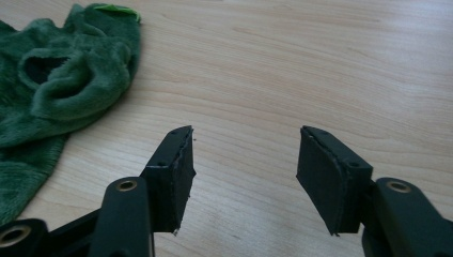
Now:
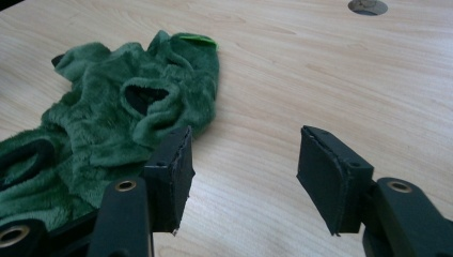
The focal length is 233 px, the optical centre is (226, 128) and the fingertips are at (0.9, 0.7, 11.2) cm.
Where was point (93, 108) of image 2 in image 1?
out of view
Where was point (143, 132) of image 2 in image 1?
[40, 101]
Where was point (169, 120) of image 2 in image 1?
[69, 86]
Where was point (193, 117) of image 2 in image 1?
[102, 82]
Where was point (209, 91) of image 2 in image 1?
[119, 55]
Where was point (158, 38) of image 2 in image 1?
[72, 12]
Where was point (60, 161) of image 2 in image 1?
out of view
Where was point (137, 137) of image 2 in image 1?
[34, 109]
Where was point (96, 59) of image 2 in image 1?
out of view
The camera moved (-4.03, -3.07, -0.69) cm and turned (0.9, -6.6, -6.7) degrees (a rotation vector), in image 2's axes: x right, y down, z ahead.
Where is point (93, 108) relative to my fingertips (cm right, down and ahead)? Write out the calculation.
In image 1: out of view, so can't triangulate
Estimated depth: about 19.8 cm
Right of the camera = (x - centre x) * depth / focal length = (93 - 226) * 19.8 / 233 = -11.3 cm
Down from the camera = (y - centre y) * depth / focal length = (108 - 128) * 19.8 / 233 = -1.7 cm
From the fingertips = (right, down, depth) - fingertips = (-11.3, -1.7, 19.8) - (0.9, 0.7, 11.2) = (-12.2, -2.4, 8.6) cm
Between the fingers? no
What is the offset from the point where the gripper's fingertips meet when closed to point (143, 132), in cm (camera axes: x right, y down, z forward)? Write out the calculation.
In image 1: (40, 101)
Lens distortion: small
Corrected for the turn = (40, 101) rotated by (-0.9, 6.6, 6.7) degrees = (84, 88)
Shift in x = 84 - 143 = -59 px
Pixels from centre = 84 - 226 = -142 px
Depth = (focal length * move right - pixels from centre * move ahead) / shift = (233 * (-4.03) - (-142) * (-0.69)) / (-59) = (-938.99 - 97.98) / (-59) = -1036.97 / (-59) = 17.6 cm
Right of the camera = (x - centre x) * depth / focal length = (143 - 226) * 17.6 / 233 = -6.3 cm
Down from the camera = (y - centre y) * depth / focal length = (132 - 128) * 17.6 / 233 = 0.3 cm
From the fingertips = (right, down, depth) - fingertips = (-6.3, 0.3, 17.6) - (0.9, 0.7, 11.2) = (-7.2, -0.4, 6.4) cm
Between the fingers? no
